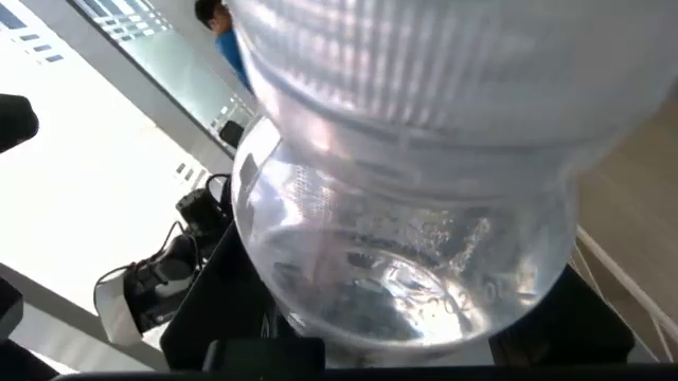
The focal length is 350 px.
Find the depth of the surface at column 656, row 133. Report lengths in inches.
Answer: about 23.9 in
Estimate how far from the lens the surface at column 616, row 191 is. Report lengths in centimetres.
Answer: about 57.4 cm
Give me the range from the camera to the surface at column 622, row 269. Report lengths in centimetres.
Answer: about 47.3 cm
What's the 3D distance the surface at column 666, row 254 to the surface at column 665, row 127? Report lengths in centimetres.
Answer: about 28.2 cm
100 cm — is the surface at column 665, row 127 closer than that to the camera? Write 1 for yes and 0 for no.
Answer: 1
